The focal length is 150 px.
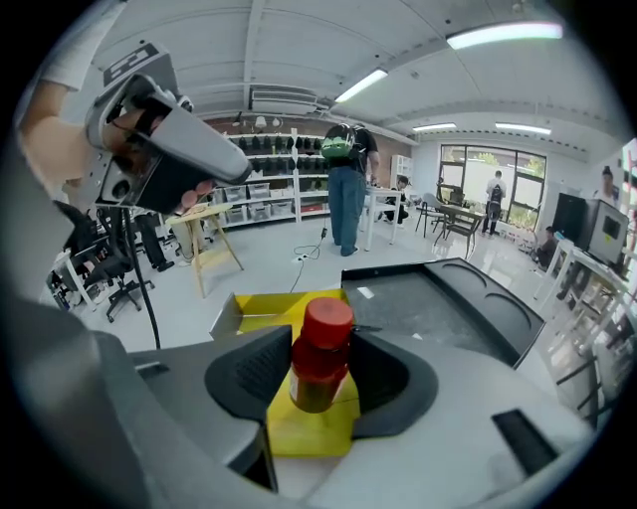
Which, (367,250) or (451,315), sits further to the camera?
(367,250)

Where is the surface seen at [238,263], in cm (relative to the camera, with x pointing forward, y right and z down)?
(157.5, -91.2, 16.0)

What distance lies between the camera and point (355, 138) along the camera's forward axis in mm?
1347

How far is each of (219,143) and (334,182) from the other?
1668 millimetres

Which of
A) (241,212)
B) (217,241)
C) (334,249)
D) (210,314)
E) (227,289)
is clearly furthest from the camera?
(241,212)

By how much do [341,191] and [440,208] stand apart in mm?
1655

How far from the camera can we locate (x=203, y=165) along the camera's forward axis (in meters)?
0.086

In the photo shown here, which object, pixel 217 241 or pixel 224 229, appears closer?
pixel 217 241

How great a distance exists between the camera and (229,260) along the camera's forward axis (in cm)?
179.0

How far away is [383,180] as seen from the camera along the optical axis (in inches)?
178.31

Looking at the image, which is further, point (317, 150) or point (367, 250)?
point (317, 150)

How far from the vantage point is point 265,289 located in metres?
1.338

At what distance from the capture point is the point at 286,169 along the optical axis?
9.554 ft

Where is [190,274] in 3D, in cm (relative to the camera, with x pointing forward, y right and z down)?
(148.9, -156.7, 30.7)

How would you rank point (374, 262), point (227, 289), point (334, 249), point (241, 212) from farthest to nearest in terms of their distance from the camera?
point (241, 212) → point (334, 249) → point (374, 262) → point (227, 289)

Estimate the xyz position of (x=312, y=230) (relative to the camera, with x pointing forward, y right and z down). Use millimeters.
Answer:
(2816, -129, -376)

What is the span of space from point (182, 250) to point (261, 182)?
2024 millimetres

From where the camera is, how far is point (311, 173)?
10.310 ft

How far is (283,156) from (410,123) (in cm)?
401.3

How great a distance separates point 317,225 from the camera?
3.102 meters

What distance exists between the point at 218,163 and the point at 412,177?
6682 millimetres

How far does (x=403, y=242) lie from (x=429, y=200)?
1.093 meters

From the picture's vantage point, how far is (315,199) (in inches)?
142.99
